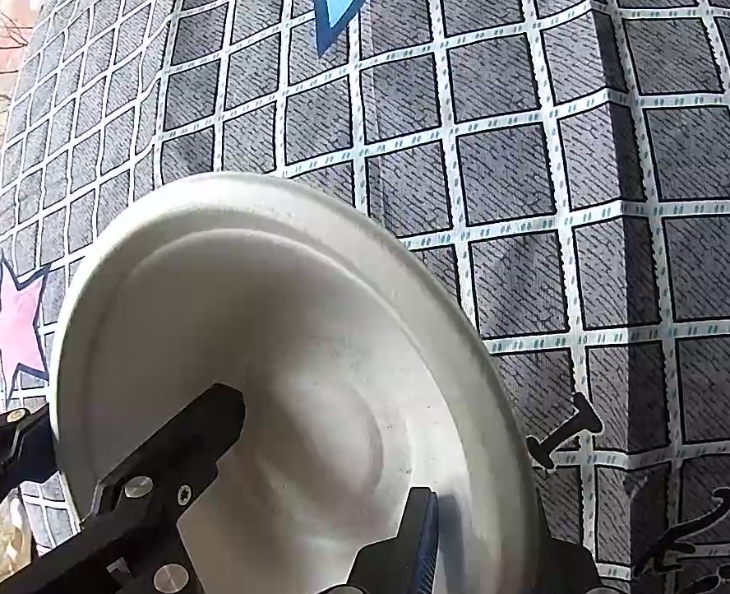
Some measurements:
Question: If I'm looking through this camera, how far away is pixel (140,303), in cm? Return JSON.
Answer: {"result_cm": 14.4}

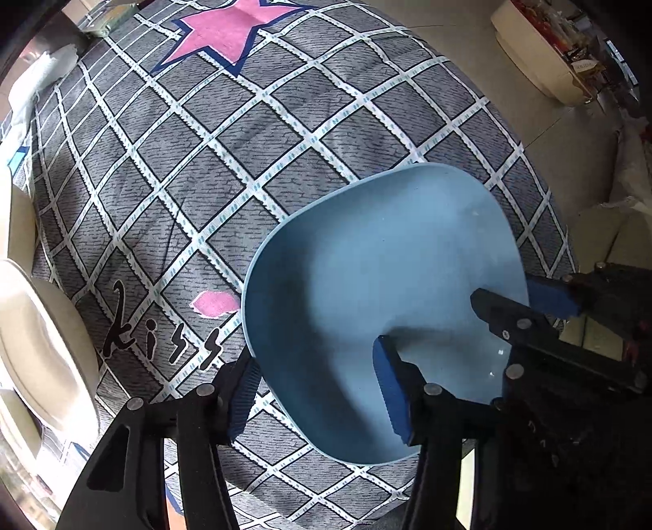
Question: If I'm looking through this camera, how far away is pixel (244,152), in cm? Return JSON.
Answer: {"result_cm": 12.1}

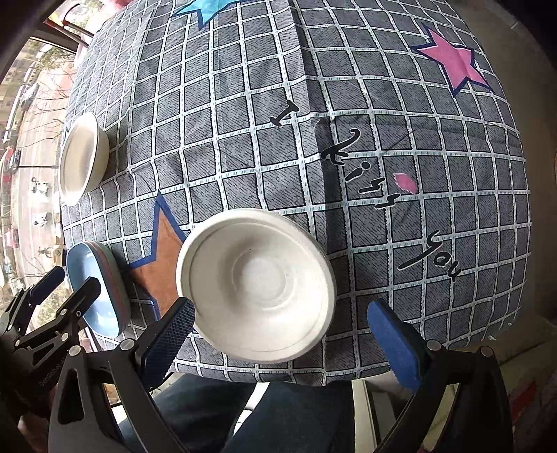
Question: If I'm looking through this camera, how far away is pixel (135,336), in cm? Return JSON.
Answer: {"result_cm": 26.8}

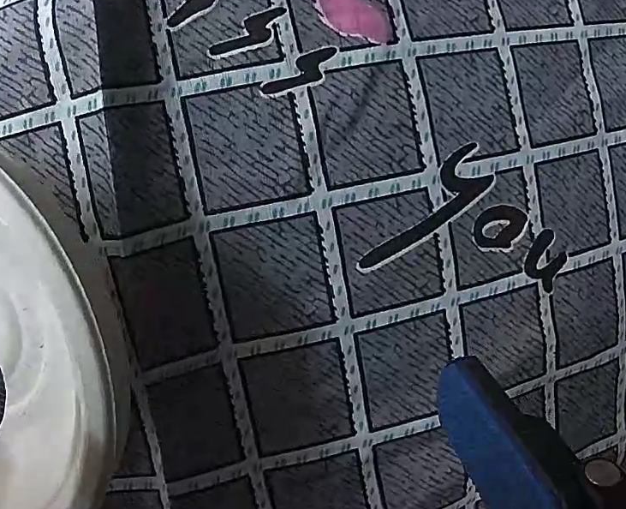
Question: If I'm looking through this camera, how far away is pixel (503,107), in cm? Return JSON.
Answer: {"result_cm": 15.8}

